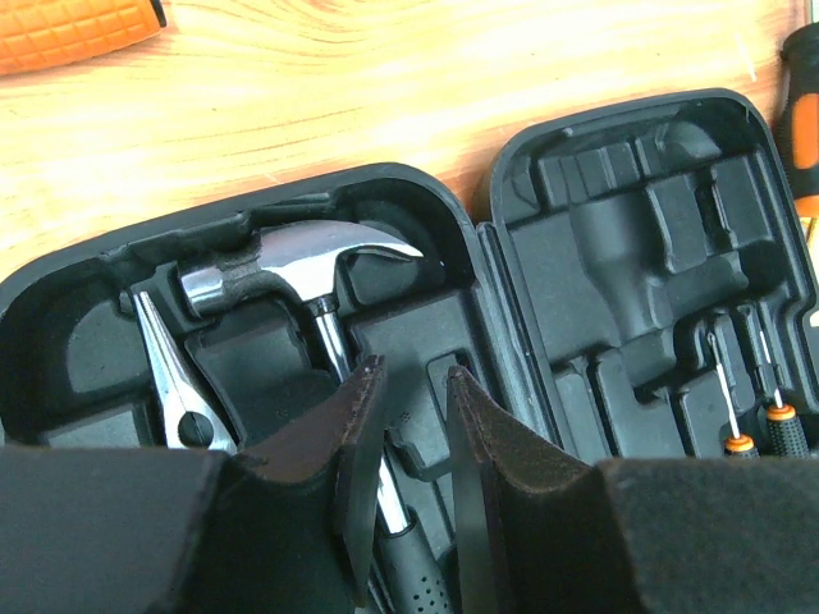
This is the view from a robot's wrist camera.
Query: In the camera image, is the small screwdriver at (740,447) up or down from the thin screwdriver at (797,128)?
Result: Down.
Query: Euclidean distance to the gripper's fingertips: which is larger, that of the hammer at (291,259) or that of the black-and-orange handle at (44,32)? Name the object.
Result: The black-and-orange handle.
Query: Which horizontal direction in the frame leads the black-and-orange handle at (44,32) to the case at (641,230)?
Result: Right.
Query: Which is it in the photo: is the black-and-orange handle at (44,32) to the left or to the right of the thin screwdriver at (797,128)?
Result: Left.
